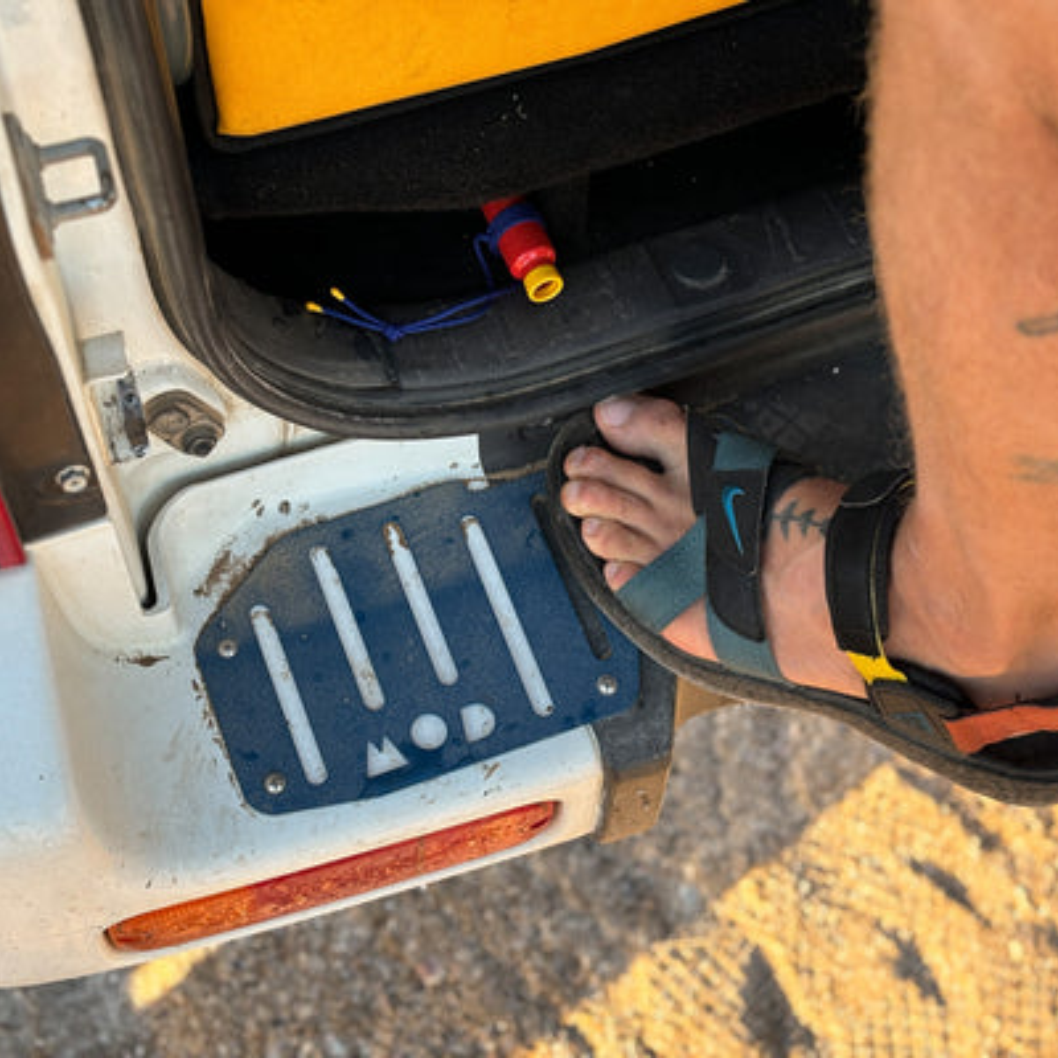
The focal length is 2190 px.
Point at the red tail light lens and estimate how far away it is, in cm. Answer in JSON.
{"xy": [329, 882], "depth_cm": 105.9}
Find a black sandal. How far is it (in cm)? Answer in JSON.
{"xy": [855, 614], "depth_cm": 102.3}
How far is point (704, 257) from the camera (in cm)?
111.5
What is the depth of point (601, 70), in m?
1.077
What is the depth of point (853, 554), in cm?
102.4
